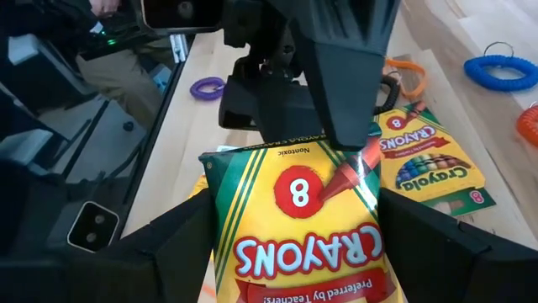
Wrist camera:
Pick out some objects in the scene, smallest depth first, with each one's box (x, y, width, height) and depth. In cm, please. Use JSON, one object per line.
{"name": "blue coil bracelet", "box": [463, 42, 75, 50], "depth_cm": 27.4}
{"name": "orange coil bracelet", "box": [383, 58, 44, 42], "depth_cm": 28.5}

